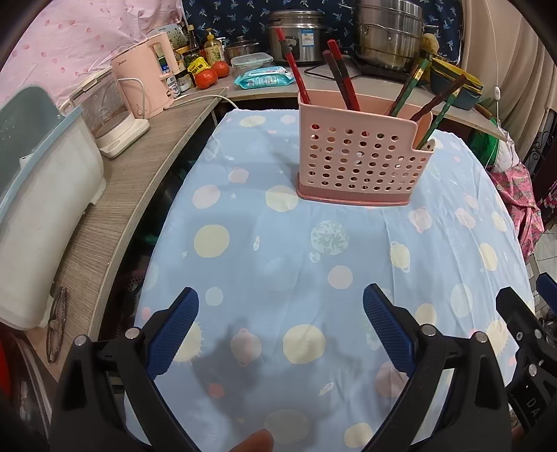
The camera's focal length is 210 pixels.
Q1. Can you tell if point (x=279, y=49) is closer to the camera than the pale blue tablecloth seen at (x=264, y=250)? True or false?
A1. False.

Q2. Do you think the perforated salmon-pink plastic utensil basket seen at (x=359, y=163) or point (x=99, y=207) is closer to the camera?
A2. The perforated salmon-pink plastic utensil basket seen at (x=359, y=163).

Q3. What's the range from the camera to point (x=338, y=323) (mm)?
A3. Roughly 217 millimeters.

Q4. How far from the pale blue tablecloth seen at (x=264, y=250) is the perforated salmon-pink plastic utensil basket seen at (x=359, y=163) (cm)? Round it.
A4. Roughly 17 centimeters.

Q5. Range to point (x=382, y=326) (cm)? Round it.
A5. Roughly 8 centimeters.

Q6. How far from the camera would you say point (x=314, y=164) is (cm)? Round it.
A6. Roughly 27 centimeters.

